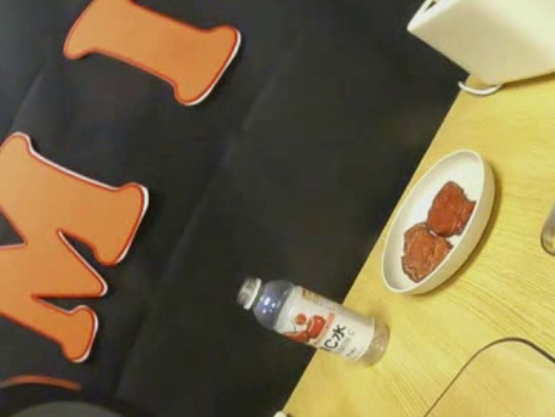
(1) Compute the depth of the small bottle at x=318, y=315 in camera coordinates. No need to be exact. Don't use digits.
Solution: Five hundred nine millimetres
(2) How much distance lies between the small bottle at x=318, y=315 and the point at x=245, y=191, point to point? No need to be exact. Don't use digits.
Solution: Three hundred twelve millimetres
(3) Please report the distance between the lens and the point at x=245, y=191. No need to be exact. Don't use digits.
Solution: Seven hundred fifty-one millimetres
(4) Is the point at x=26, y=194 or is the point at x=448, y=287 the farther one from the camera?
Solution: The point at x=26, y=194
